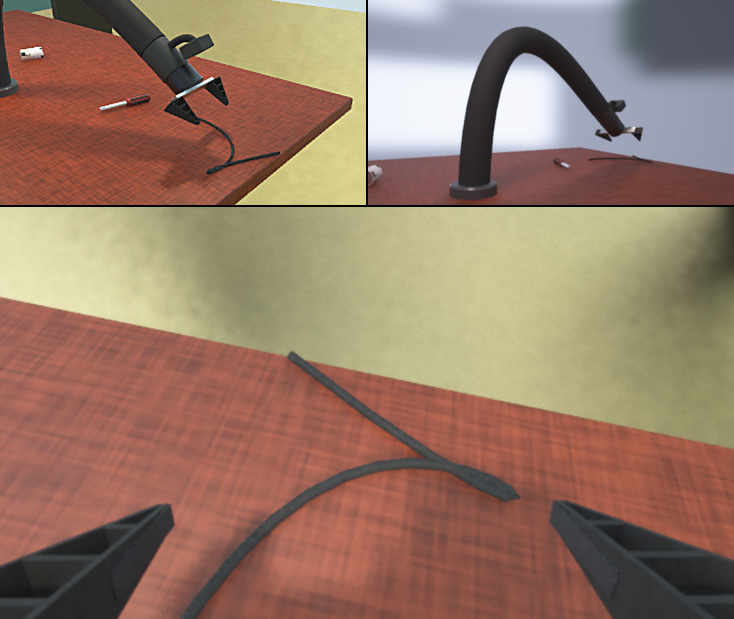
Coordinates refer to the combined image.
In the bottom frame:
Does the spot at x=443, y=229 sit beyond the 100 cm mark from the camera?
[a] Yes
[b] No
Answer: [a] Yes
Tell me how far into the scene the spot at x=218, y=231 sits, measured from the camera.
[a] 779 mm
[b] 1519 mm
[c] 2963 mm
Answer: [b] 1519 mm
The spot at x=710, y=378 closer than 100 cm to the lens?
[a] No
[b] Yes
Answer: [a] No
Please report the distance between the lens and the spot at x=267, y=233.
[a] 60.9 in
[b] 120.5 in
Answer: [a] 60.9 in
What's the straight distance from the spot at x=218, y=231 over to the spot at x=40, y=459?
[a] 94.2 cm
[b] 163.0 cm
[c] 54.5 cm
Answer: [b] 163.0 cm
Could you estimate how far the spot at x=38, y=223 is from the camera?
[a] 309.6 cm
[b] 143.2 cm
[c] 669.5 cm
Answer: [b] 143.2 cm
